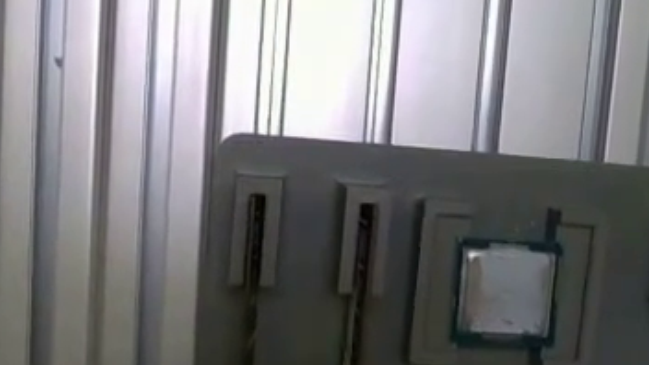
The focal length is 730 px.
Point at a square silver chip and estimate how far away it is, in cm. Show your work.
Position in the image: (507, 281)
Endpoints: (459, 289), (551, 294)
Apparent size = sqrt((551 - 459)^2 + (294 - 289)^2) = 92 px
Physical size: about 3.2 cm
Depth = focal length * physical size / apparent size = 730 * 3.2 / 92 = 25.4 cm
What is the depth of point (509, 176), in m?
0.26
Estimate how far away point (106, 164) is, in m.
0.26
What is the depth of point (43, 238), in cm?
26.6
